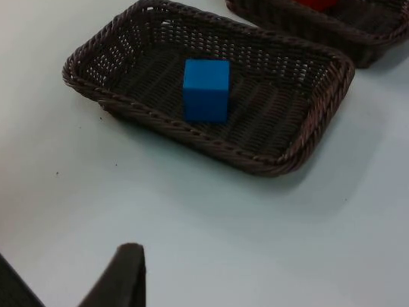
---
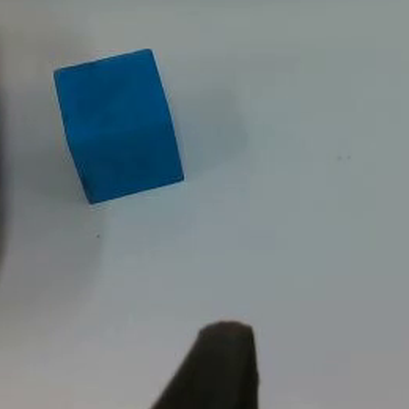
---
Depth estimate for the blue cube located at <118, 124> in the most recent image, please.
44.2 centimeters
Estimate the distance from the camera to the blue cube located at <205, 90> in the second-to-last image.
49.1 centimeters
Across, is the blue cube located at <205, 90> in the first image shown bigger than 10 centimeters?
nope
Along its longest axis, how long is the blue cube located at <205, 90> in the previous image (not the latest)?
6.9 centimeters
